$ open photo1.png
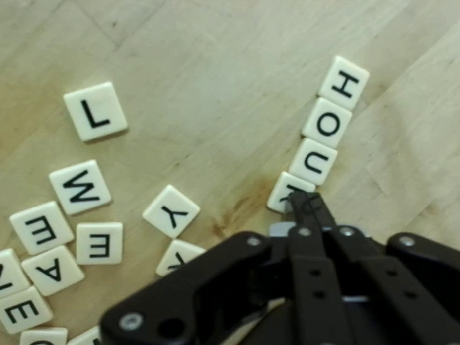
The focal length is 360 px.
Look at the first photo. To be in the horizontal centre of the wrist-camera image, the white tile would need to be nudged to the right.
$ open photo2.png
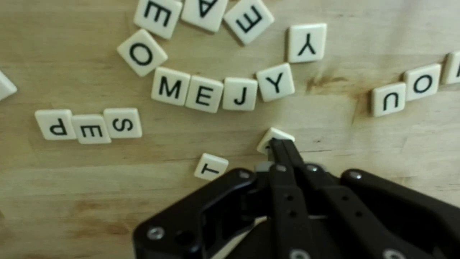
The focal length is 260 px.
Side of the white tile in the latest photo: left.
